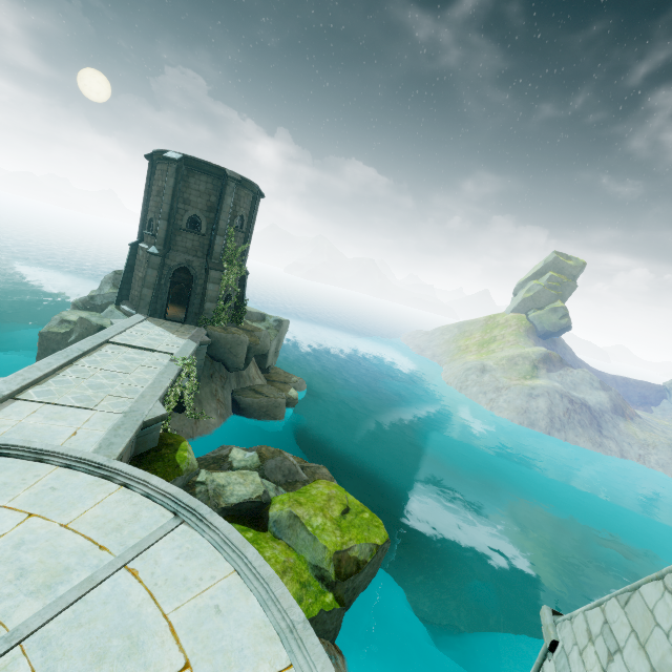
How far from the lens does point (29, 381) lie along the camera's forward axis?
10031 mm

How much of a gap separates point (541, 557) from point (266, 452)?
25.2 metres

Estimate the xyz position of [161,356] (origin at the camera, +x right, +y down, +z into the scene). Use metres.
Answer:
(-7.91, 0.93, 15.20)

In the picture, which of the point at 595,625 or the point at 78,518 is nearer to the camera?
the point at 595,625

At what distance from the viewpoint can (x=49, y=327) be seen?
19734 millimetres

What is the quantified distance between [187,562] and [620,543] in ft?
119

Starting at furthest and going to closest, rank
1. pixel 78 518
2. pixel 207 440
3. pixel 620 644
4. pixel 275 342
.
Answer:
pixel 275 342
pixel 207 440
pixel 78 518
pixel 620 644

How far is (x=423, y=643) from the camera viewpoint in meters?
12.2

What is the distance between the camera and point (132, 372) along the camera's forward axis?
1293cm

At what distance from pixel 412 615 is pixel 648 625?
1324cm

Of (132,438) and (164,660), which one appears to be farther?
(132,438)

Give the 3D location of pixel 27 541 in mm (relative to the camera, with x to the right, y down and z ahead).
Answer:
(-5145, 3427, 5609)

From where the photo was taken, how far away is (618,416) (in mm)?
40594

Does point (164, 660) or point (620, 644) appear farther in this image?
point (164, 660)

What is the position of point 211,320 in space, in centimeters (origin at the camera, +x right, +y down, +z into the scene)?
(-808, -99, 2181)

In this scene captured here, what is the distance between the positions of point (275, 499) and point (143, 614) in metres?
6.93

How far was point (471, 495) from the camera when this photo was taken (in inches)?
1188

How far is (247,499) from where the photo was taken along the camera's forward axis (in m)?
10.9

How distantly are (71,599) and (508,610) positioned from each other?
2255cm

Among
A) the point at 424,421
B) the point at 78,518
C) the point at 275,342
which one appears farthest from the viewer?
the point at 424,421

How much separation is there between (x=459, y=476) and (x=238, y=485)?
2655 centimetres

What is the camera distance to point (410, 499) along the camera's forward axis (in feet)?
104

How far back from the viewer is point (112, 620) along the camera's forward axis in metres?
4.85
